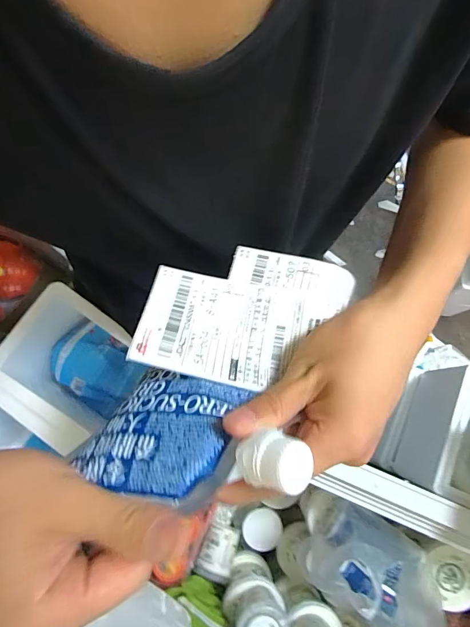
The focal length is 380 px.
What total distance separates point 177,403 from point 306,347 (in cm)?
8.1

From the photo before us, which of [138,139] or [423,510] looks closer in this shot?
[138,139]

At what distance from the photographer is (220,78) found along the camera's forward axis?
15.5cm

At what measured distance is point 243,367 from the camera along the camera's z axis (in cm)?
23.8

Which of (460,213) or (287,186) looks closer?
(287,186)

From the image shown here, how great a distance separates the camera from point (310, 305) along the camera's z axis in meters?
0.253

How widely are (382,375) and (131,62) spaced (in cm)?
18.3

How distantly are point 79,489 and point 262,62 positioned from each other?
0.198 m

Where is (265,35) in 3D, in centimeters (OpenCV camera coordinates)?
(1.1, -10.6, 14.5)

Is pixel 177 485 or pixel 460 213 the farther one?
pixel 460 213

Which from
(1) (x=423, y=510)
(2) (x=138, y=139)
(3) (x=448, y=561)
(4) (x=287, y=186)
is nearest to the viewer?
(2) (x=138, y=139)

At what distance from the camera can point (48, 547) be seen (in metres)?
0.161

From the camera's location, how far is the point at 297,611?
0.760m

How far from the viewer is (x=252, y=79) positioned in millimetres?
159

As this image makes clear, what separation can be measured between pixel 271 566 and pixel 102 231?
0.916 m

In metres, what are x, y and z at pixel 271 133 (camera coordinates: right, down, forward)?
(0.017, -0.086, 0.183)

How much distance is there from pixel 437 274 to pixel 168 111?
0.173m

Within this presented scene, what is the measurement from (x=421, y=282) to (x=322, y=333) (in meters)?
0.065

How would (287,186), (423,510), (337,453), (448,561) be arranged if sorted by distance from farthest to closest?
1. (448,561)
2. (423,510)
3. (287,186)
4. (337,453)

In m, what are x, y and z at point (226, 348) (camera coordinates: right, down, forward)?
(-0.006, 0.022, 0.244)

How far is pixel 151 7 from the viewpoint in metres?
0.131

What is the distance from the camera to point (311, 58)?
15.7cm

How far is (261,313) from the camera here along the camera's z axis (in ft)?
0.849
